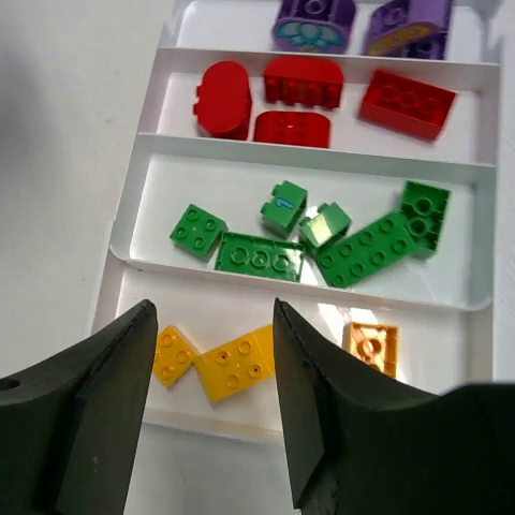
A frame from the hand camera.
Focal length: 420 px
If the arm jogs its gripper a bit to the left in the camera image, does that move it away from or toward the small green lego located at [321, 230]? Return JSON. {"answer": "away from"}
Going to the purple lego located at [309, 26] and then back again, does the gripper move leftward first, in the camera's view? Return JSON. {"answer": "no"}
